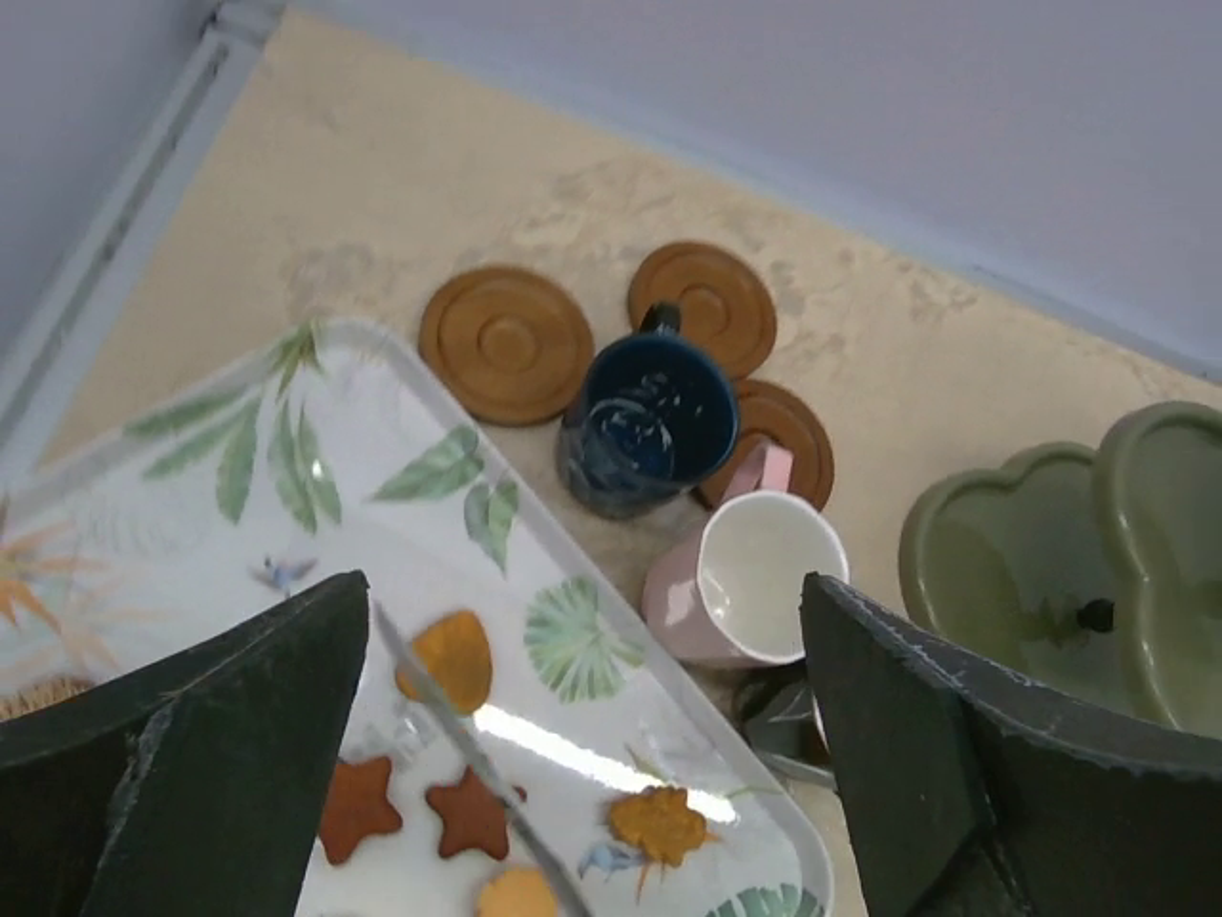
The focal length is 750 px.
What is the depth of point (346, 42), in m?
0.512
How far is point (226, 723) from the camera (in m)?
0.092
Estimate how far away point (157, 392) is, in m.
0.403
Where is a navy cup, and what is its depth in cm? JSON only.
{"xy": [650, 421], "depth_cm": 45.4}
